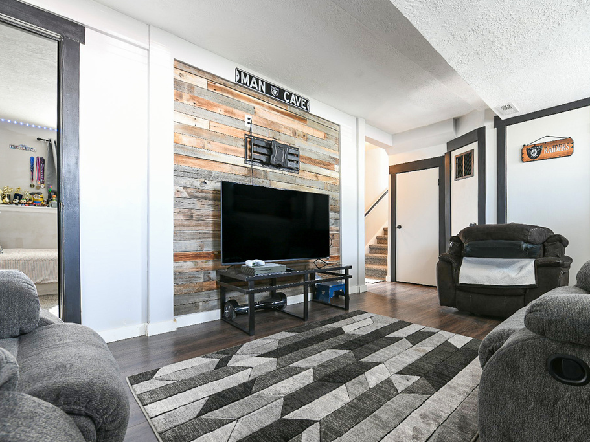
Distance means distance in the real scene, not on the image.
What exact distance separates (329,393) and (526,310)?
1056 mm

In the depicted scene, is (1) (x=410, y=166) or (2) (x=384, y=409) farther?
(1) (x=410, y=166)

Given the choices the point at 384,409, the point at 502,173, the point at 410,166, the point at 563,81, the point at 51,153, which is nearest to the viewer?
the point at 384,409

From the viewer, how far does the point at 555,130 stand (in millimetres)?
3629

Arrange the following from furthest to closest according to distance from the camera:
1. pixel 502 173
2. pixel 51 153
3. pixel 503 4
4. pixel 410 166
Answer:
1. pixel 410 166
2. pixel 502 173
3. pixel 51 153
4. pixel 503 4

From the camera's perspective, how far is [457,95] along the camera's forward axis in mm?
3828

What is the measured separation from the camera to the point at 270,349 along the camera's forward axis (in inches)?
86.7

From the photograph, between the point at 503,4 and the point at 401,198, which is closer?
the point at 503,4

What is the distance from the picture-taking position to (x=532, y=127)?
3.81 metres

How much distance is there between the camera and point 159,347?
2293mm

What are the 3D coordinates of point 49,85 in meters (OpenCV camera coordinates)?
(-1.79, -1.00, 2.27)

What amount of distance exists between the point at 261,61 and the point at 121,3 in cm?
125

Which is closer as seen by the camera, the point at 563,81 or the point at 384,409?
the point at 384,409

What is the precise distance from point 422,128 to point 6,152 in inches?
208

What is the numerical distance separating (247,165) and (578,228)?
12.7ft

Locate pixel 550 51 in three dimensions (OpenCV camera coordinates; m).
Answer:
(2.10, -1.39, 2.45)

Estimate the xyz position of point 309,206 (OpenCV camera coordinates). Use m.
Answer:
(0.17, -0.17, 3.58)

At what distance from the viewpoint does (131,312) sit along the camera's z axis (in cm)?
255

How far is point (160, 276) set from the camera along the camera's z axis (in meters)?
2.66

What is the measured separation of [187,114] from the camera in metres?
2.86

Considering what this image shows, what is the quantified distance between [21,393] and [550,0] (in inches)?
119

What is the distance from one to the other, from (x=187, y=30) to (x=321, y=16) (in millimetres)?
1171

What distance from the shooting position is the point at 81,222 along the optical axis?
91.3 inches
